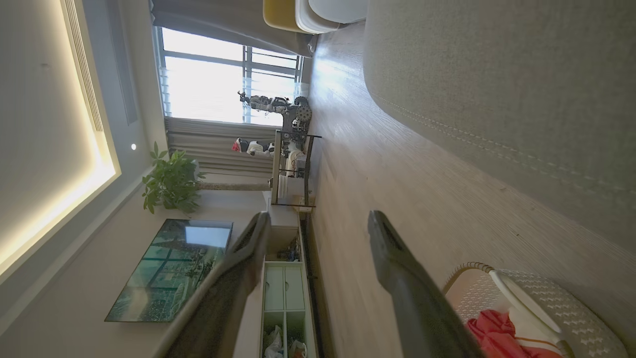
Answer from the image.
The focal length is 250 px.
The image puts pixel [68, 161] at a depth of 2.54 m.
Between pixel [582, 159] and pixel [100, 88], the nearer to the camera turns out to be pixel [582, 159].
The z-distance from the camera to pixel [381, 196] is 1.05 m.
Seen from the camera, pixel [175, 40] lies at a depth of 3.37 m.
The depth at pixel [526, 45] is 0.17 m.
